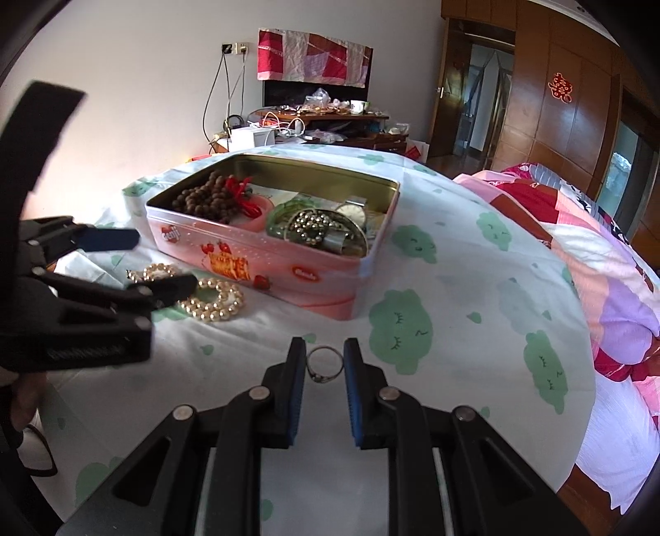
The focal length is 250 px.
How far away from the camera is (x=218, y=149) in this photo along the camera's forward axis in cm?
126.9

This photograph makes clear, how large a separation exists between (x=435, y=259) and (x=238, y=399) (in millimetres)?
194

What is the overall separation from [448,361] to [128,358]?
0.167 m

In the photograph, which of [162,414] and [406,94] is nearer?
[162,414]

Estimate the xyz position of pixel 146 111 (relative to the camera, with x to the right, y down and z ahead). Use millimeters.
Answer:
(-962, -925, 892)

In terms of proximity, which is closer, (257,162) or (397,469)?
(397,469)

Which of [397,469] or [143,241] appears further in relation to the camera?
[143,241]

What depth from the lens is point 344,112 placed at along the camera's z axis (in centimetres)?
127.9

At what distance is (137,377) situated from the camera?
11.0cm

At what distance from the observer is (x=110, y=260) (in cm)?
17.4

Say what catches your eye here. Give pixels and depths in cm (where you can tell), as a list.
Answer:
- round desk [474, 297]: 17.3 cm
- small ring [326, 365]

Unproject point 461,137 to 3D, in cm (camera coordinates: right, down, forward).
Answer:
(222.6, -229.5, 311.3)

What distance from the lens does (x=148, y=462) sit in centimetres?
4.3

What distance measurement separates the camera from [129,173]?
104.6 cm

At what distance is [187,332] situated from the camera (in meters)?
0.141

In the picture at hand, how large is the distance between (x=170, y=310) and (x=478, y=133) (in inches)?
203.47

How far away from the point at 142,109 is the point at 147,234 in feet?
4.466

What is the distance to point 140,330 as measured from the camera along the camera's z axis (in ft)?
0.272
